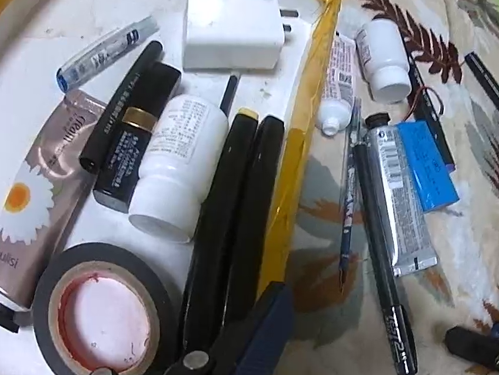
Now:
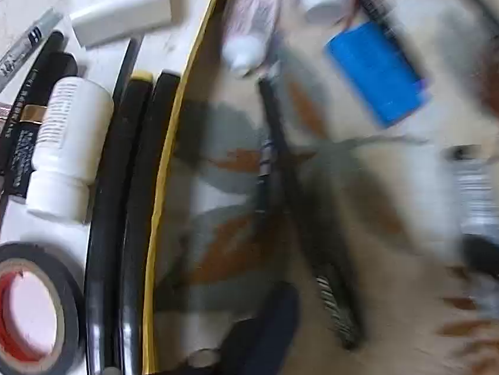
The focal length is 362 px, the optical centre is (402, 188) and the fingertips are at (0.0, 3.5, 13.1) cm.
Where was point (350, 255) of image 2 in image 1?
[409, 302]
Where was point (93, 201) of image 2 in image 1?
[201, 221]
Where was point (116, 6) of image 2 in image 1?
[232, 40]
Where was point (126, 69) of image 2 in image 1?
[227, 103]
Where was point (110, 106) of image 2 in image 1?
[225, 135]
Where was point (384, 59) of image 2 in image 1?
[432, 140]
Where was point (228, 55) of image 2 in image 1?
[321, 115]
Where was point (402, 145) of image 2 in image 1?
[445, 215]
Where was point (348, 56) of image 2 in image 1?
[407, 134]
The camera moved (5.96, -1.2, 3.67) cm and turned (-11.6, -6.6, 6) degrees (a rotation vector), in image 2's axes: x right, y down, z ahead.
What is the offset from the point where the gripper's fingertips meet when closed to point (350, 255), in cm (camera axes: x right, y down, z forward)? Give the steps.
Match in image 1: (409, 302)
Lens distortion: small
Without the rotation = (409, 302) rotated by (11.6, 6.6, -6) degrees = (458, 223)
Parallax in x = 458 - 350 = 108 px
Pixels from centre = 458 - 402 = 56 px
Depth = (focal length * move right - pixels from centre * move ahead) / parallax = (362 * 5.96 - 56 * 3.67) / 108 = (2157.52 - 205.52) / 108 = 1952 / 108 = 18.1 cm
Right of the camera = (x - centre x) * depth / focal length = (350 - 402) * 18.1 / 362 = -2.6 cm
Down from the camera = (y - centre y) * depth / focal length = (255 - 188) * 18.1 / 362 = 3.4 cm
Offset = (right, down, depth) - fingertips = (-2.6, 3.4, 18.1) - (0.0, 3.5, 13.1) = (-2.6, -0.1, 5.0) cm
Between the fingers? no
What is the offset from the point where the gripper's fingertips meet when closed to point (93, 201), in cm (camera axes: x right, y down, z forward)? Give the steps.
Match in image 1: (201, 221)
Lens distortion: too large to triangulate
Estimated depth ≈ 11.1 cm
Right of the camera ≈ -13.0 cm
Down from the camera ≈ 0.6 cm
Offset = (right, down, depth) - fingertips = (-13.0, 0.6, 11.1) - (0.0, 3.5, 13.1) = (-13.0, -2.9, -2.0) cm
Between the fingers? no
